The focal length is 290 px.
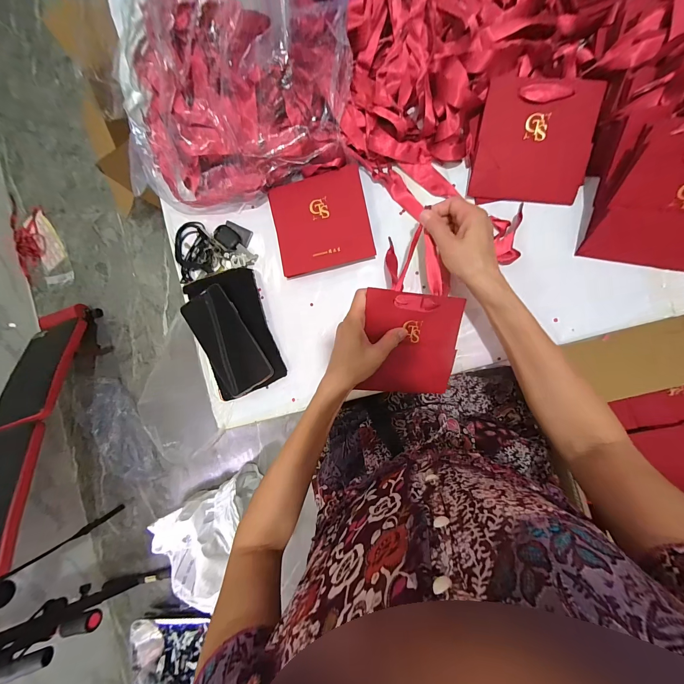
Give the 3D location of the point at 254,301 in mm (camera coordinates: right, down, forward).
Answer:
(-140, -65, 471)

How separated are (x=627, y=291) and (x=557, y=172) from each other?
0.185 metres

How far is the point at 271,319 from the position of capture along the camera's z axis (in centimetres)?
47.4

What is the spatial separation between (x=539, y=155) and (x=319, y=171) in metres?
0.304

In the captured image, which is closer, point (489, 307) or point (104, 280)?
point (489, 307)

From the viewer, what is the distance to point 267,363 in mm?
455

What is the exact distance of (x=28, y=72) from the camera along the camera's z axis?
1425 millimetres

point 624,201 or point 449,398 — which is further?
point 449,398

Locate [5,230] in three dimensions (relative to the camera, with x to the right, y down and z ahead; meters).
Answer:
(-1.559, -0.516, 1.367)

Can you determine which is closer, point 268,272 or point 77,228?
point 268,272

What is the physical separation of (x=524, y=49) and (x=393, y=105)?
170 mm

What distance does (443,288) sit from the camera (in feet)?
1.282

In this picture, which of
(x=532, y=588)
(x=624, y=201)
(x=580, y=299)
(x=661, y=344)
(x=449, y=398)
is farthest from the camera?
(x=661, y=344)

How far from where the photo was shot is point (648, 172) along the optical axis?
1.061 ft

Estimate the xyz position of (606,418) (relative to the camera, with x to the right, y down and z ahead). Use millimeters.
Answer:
(279, 81, 311)

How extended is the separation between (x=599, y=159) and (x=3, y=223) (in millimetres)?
2150

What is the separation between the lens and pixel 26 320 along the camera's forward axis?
4.600 feet

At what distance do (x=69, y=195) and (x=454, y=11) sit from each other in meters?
1.814

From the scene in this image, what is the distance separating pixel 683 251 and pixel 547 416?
26.4cm

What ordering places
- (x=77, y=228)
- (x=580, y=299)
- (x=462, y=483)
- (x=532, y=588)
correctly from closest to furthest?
(x=532, y=588)
(x=462, y=483)
(x=580, y=299)
(x=77, y=228)

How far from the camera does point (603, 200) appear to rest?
0.368 metres

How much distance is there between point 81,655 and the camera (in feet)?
4.313

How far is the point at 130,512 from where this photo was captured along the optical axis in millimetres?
1415
